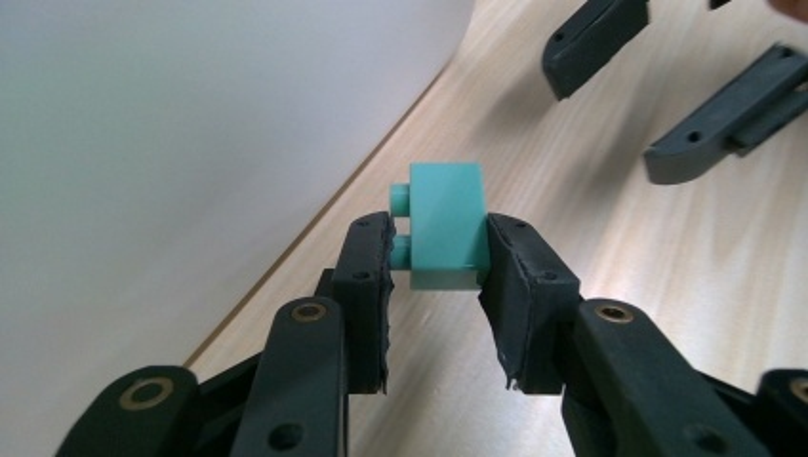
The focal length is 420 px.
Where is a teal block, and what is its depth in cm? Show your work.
Position in the image: (441, 252)
Edges: (440, 164), (440, 288)
Size in pixels = 288 − 164 = 124 px
True size ≈ 2.9 cm
Distance = focal length × true size / size in pixels = 420 × 2.9 / 124 = 9.8 cm
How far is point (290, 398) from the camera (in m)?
0.052
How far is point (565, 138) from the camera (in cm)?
18.0
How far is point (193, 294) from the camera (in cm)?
10.2
